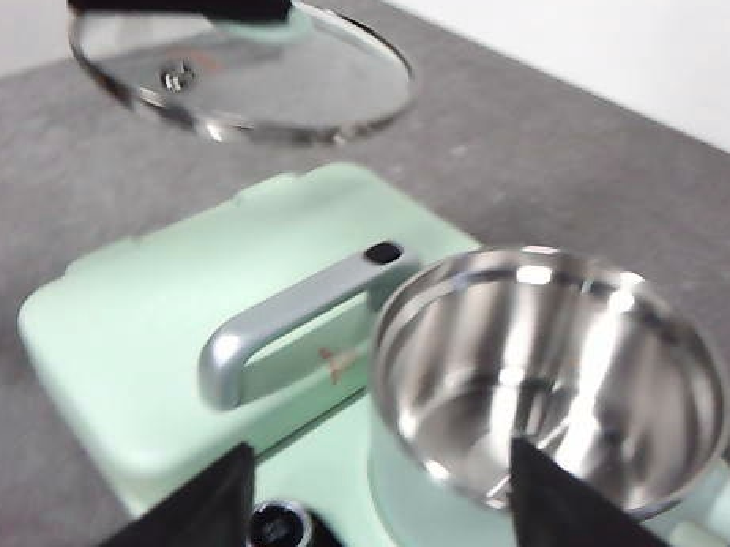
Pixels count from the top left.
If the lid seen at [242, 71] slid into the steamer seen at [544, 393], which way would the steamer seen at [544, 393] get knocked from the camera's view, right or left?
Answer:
right
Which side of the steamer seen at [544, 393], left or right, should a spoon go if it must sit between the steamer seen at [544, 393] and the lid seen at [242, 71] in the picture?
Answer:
left
